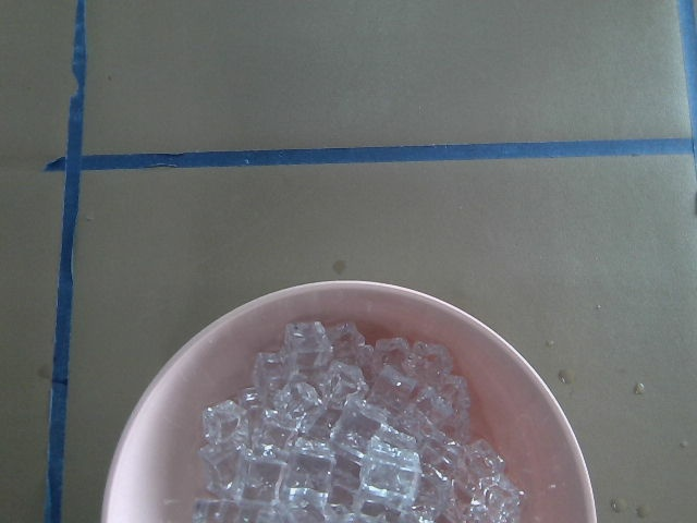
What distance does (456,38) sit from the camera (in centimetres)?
33.4

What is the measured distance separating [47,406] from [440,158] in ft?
0.96

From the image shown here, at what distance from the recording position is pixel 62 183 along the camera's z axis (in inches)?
12.91

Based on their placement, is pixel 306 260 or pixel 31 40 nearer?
pixel 306 260

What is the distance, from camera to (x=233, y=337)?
232mm

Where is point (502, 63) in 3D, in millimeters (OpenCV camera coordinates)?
(101, -129, 331)

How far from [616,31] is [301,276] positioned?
0.866 feet

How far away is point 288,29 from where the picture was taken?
33.7 cm

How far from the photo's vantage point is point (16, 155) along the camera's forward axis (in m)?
0.33

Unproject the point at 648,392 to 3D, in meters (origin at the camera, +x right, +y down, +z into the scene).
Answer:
(0.181, 0.081, 0.305)

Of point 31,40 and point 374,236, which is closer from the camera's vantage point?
point 374,236

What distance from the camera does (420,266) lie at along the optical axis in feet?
1.04

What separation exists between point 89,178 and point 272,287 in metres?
0.14

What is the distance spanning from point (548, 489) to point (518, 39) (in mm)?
272

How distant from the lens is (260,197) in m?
0.32

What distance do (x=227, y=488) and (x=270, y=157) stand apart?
0.646 feet

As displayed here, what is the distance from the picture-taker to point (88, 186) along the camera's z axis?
32.7cm

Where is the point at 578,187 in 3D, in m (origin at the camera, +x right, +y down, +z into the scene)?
(0.146, -0.046, 0.320)

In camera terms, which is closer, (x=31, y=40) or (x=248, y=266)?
(x=248, y=266)

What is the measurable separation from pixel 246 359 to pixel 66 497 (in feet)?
0.52

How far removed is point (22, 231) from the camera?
32.5cm
